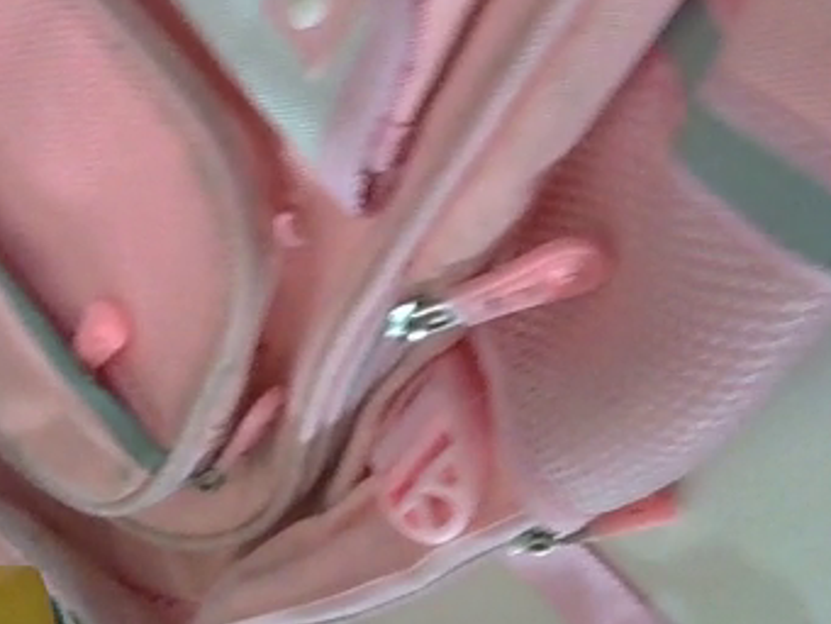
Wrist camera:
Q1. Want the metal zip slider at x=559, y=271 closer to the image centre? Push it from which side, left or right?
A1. right

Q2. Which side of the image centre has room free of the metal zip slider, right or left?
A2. left

